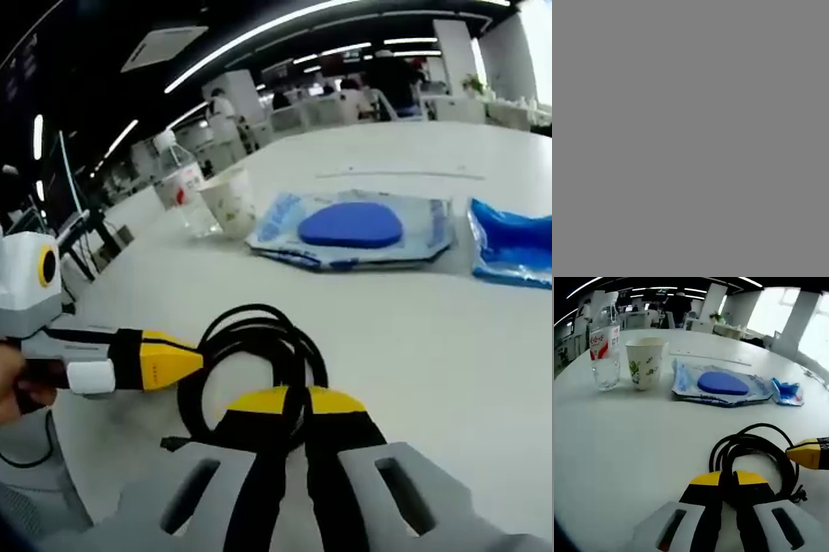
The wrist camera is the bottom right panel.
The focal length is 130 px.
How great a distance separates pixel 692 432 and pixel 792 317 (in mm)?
3372

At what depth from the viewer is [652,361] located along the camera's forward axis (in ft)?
0.60

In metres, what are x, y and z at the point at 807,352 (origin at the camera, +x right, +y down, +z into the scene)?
(2.113, -1.262, 1.503)

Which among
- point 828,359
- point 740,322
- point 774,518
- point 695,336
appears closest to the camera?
point 774,518

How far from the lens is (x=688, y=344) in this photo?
0.48m

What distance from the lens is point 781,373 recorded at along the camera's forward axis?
1.440 feet

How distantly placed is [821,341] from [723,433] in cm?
276.1

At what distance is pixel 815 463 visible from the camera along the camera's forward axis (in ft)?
0.27

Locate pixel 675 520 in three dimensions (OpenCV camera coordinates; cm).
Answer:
(-1.3, 5.3, 5.0)

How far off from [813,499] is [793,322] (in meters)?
3.27

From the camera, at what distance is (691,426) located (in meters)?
0.17

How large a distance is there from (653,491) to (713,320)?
11.617 ft

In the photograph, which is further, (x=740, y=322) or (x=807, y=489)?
(x=740, y=322)

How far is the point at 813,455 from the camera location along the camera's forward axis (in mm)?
86

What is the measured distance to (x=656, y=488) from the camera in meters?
0.11

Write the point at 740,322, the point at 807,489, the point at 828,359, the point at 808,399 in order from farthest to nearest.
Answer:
1. the point at 740,322
2. the point at 828,359
3. the point at 808,399
4. the point at 807,489

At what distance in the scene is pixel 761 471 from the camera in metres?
0.13

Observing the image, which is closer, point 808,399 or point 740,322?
point 808,399

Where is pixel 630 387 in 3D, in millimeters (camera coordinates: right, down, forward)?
(-119, -50, 221)

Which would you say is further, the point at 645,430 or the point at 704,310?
the point at 704,310

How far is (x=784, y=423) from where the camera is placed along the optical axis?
0.20 metres

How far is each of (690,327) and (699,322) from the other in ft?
0.79

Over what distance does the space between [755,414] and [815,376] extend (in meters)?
1.38
